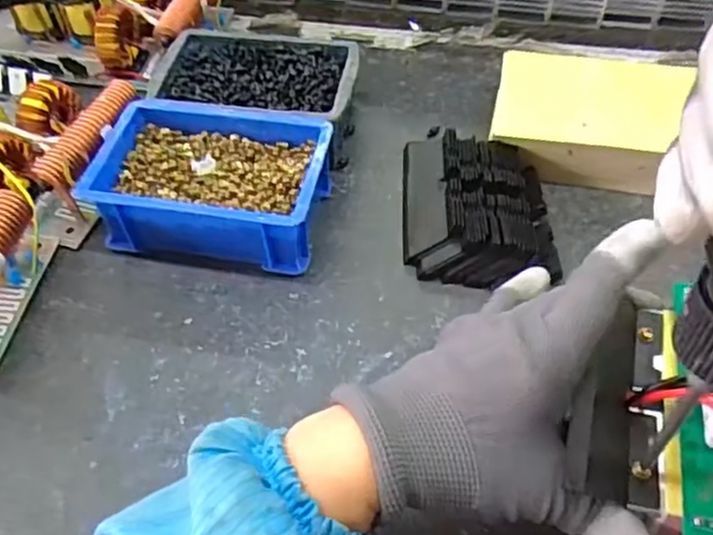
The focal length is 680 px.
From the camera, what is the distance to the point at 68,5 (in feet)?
1.963

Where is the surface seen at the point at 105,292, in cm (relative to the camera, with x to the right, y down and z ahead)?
(-16.6, 1.6, 45.2)

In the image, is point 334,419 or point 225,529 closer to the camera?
point 225,529

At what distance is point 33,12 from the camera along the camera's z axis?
0.615 m

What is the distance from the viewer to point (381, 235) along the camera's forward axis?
47.8cm

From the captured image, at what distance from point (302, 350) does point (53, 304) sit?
0.549 ft

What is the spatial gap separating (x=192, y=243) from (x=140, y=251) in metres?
0.044

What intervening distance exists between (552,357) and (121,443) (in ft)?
0.790

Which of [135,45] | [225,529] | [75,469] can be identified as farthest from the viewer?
[135,45]

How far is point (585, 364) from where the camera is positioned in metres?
0.278

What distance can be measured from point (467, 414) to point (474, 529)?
0.120 metres

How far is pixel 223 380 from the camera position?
1.329 feet

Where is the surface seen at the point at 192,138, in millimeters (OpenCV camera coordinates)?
(-117, -92, 490)

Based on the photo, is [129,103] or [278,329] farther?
[129,103]

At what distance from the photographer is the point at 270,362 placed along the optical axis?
41.2 cm

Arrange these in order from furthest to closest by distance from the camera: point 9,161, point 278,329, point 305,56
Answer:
1. point 305,56
2. point 9,161
3. point 278,329

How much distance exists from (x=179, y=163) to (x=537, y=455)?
0.326 meters

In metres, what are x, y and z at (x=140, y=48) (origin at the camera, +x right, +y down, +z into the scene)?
(-0.191, -0.193, 0.604)

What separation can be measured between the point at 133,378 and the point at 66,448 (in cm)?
5.3

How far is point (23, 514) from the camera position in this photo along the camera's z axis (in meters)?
0.351

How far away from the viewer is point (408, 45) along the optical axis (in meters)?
0.632

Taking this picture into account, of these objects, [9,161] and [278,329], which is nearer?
[278,329]

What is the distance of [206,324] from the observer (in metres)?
0.431
